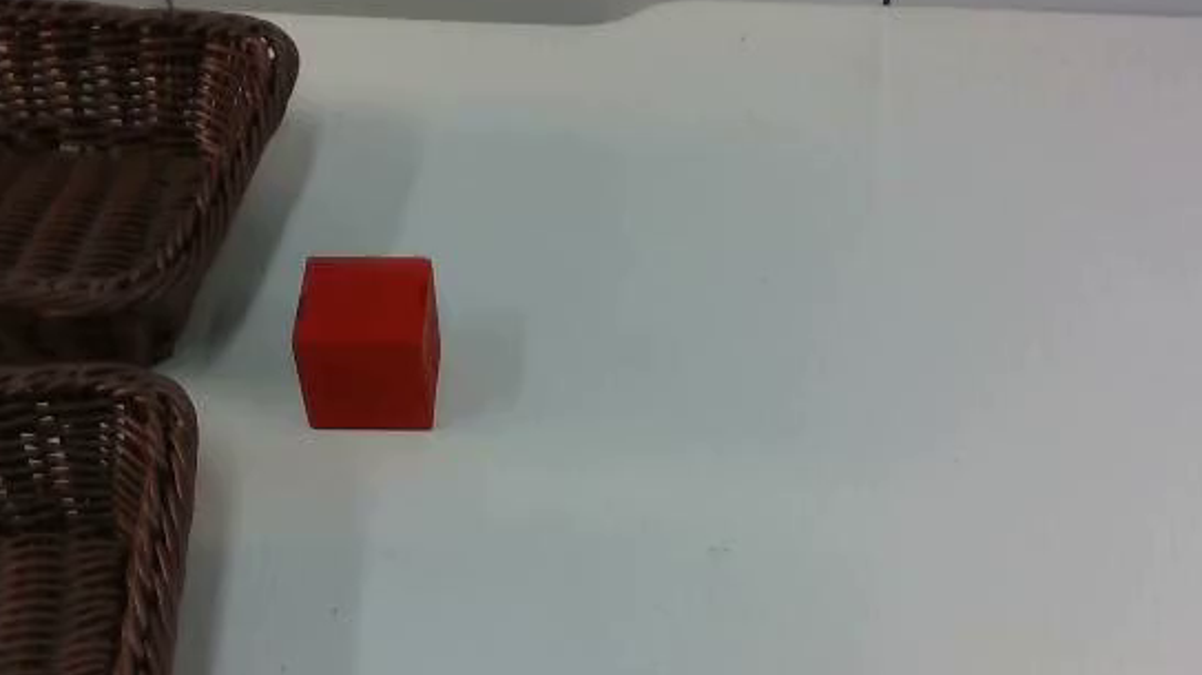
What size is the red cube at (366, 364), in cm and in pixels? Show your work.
Real size ≈ 6.6 cm
Edges: (366, 257), (366, 428)
Size in the image = 428 − 257 = 171 px
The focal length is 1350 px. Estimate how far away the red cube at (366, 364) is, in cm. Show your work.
Depth = focal length × real size / size in the image = 1350 × 6.6 / 171 = 52.1 cm
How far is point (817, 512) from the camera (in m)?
0.495
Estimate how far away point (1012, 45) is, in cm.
68.3
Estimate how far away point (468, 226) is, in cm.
61.1
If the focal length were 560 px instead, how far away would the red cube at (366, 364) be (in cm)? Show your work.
Depth = focal length × real size / size in the image = 560 × 6.6 / 171 = 21.6 cm
